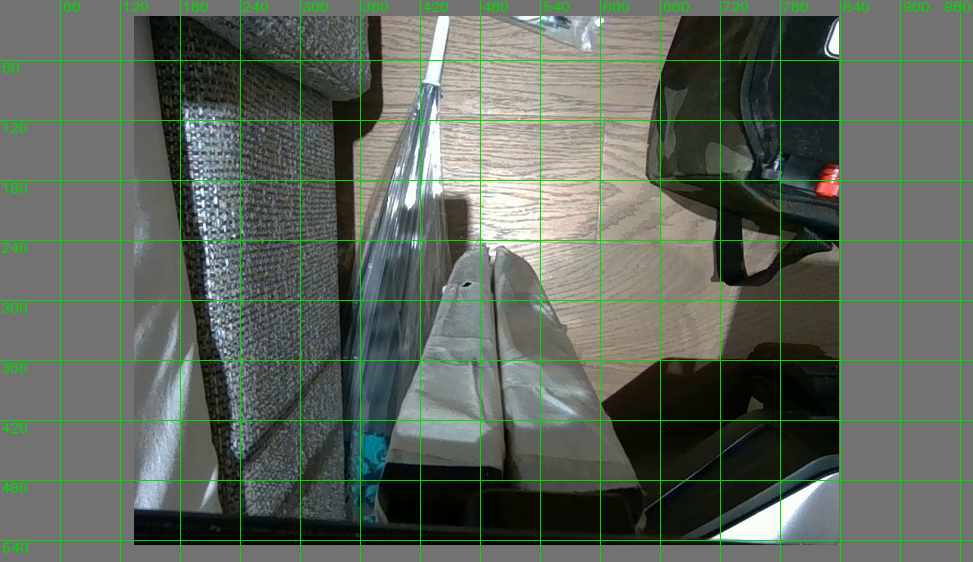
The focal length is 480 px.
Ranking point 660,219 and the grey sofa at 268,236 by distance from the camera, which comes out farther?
Point 660,219 sits farther back.
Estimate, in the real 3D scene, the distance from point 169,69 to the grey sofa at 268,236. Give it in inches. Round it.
approx 4 inches
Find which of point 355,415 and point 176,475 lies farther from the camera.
Farther: point 355,415
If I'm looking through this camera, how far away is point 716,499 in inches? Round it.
14 inches.
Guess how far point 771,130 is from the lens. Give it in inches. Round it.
It's 15 inches away.
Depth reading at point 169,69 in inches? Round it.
About 8 inches from the camera.
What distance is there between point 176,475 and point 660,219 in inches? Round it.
I get 20 inches.
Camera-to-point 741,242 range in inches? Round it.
That's 21 inches.
